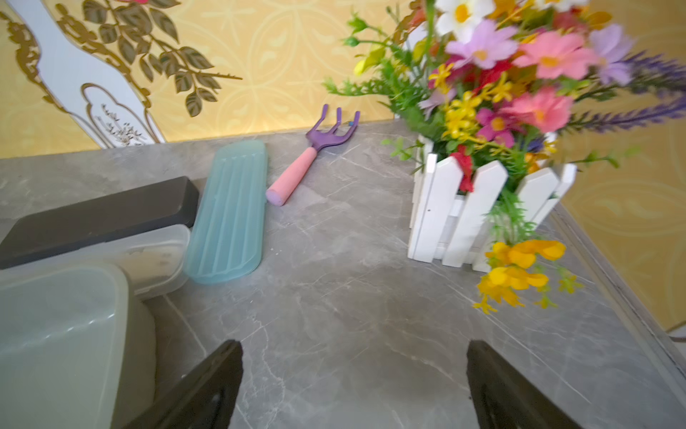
Q: how far do I still have to push forward to be even with the black case at (170,195)
[inches] Leave out the unit.
A: 8.8
Q: Relative to the TCP, is the black case at (170,195) off to the right?
A: no
